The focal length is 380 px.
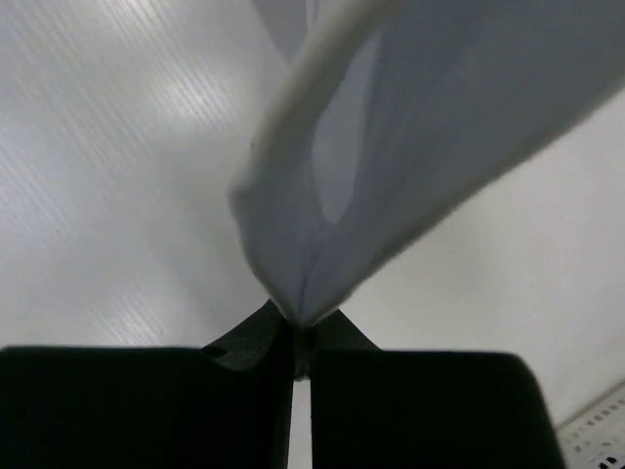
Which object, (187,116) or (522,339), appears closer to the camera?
(187,116)

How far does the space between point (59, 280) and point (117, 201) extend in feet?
0.21

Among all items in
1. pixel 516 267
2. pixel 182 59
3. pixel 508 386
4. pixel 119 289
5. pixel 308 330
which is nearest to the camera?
pixel 508 386

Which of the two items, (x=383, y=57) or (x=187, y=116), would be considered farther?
(x=383, y=57)

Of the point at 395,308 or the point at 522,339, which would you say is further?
the point at 522,339

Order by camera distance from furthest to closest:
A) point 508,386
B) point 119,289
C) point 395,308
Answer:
point 395,308, point 119,289, point 508,386

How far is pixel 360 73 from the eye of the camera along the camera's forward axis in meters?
0.27

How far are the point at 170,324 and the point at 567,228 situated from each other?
350 mm

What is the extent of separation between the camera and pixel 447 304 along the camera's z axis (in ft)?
1.09

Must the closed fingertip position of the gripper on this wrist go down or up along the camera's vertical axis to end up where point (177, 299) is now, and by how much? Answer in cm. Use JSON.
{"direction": "down", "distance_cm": 2.8}

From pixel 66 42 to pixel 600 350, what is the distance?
1.749ft

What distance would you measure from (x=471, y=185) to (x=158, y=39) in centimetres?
25.0

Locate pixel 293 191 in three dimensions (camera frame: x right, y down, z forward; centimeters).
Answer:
(-2.0, -2.8, 27.4)

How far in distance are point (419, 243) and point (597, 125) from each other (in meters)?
0.19

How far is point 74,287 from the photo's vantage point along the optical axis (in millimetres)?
244

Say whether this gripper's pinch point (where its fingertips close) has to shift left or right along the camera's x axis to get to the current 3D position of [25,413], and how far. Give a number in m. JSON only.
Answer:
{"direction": "left", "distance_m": 0.018}

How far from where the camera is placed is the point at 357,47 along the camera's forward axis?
0.855 feet

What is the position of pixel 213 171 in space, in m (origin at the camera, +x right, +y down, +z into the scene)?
(-0.070, -0.039, 0.250)

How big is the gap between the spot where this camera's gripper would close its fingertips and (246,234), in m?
0.13

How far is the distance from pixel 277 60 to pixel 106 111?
10.9 centimetres

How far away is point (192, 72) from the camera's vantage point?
233mm

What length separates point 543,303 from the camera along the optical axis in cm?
36.4

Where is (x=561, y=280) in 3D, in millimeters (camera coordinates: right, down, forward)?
(230, 47, 364)

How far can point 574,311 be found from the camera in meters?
0.38

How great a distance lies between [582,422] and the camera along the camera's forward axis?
395 millimetres

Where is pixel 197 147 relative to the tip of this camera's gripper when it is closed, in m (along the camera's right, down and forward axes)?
(-0.073, -0.073, 0.095)

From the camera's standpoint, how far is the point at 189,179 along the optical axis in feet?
0.81
